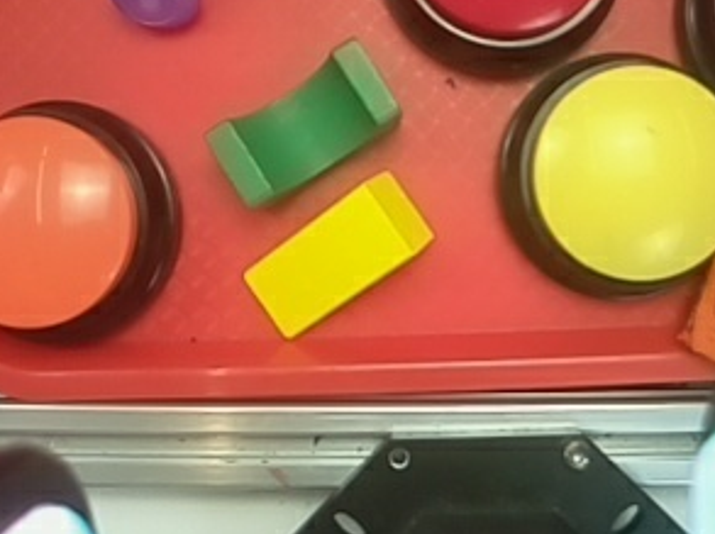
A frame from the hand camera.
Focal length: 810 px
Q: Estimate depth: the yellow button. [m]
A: Close to 0.26m.
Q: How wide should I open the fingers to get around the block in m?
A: Probably around 0.03m.
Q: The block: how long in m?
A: Around 0.06m long.
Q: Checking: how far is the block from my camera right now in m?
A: 0.28m from the camera.
